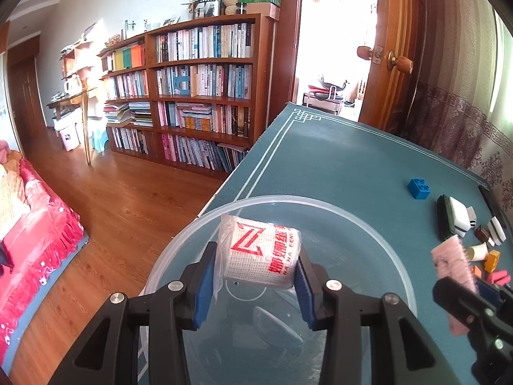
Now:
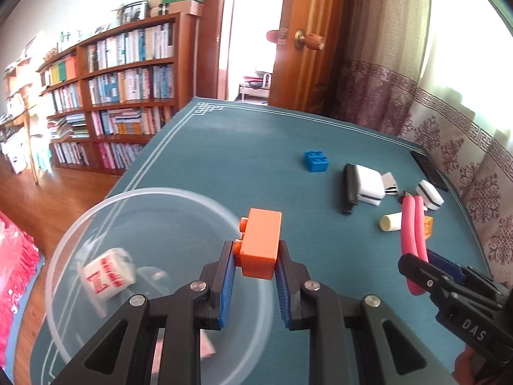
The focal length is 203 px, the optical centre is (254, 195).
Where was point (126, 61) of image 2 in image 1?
[199, 56]
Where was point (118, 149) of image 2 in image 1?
[182, 142]
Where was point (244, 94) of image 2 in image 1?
[308, 104]
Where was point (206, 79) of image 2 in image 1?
[282, 84]
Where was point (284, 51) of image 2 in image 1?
[378, 70]
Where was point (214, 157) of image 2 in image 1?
[331, 170]
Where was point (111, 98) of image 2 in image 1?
[180, 90]
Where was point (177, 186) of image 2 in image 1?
[302, 195]
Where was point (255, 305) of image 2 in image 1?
hidden
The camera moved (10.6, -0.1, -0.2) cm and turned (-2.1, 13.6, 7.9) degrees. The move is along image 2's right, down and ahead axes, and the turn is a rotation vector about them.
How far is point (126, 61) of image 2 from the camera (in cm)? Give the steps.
Match in image 1: (199, 56)
Lens distortion: too large to triangulate
Depth by eye ~ 83.1 cm
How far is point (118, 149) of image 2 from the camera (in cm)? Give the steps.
Match in image 1: (182, 142)
Lens distortion: too large to triangulate
Depth by eye ~ 121.3 cm
